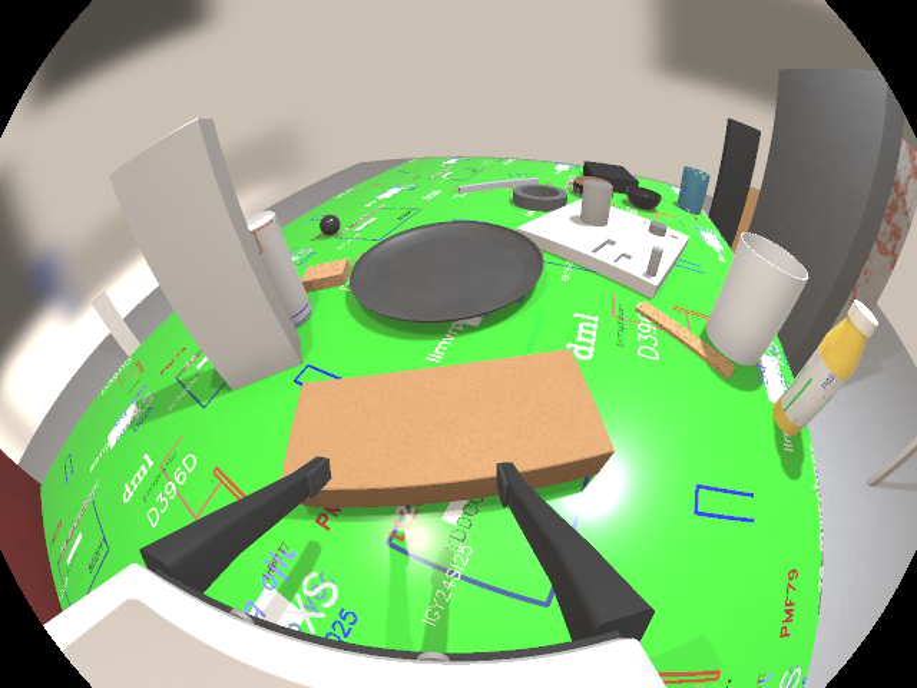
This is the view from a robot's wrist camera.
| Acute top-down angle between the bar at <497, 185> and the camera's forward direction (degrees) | 78 degrees |
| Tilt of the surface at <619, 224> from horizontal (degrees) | 0 degrees |
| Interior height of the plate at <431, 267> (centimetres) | 1.6 cm |
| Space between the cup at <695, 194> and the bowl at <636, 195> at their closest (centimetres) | 8.3 cm |
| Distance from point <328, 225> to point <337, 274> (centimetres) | 18.7 cm |
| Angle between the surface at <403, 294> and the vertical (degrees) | 90 degrees |
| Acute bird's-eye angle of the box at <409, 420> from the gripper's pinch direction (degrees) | 6 degrees |
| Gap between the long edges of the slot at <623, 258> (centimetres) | 1.4 cm |
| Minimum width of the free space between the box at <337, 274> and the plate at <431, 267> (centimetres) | 1.5 cm |
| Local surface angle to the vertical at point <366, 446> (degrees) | 90 degrees |
